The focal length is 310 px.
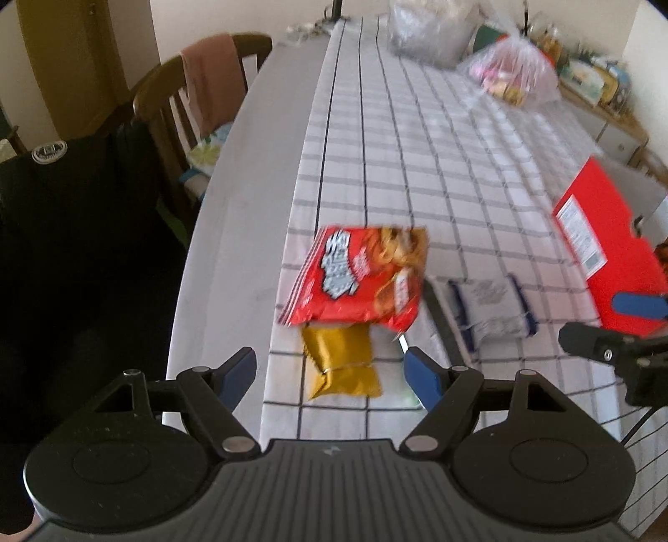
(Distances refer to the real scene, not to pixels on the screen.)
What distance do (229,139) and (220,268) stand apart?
20.1 centimetres

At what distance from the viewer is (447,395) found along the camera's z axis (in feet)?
0.26

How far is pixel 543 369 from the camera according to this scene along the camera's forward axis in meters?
0.23

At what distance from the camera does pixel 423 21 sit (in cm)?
48.1

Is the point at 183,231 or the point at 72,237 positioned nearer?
the point at 72,237

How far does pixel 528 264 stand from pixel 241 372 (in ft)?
1.00

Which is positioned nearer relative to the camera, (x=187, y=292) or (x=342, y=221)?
(x=187, y=292)

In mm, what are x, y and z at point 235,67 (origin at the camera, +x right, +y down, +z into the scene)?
(-233, -516, 613)

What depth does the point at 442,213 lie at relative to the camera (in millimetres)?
314

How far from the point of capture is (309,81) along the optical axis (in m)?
0.46

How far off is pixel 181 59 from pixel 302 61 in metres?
0.27

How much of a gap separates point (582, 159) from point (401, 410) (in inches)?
24.46

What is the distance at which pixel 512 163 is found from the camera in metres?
0.38

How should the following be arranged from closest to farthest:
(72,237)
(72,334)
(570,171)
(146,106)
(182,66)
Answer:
(72,334)
(72,237)
(570,171)
(146,106)
(182,66)

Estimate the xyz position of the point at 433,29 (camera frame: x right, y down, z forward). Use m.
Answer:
(0.221, -0.538, 0.489)

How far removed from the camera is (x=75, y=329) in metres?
0.35

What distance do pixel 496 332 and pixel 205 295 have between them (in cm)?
24.2

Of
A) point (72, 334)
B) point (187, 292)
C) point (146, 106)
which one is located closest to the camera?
point (187, 292)

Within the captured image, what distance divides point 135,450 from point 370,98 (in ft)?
1.71

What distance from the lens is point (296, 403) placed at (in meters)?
0.21

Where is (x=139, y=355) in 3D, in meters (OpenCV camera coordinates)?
(-0.270, 0.109, 0.371)

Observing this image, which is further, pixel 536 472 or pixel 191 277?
pixel 191 277

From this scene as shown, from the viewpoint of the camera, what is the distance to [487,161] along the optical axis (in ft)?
1.24
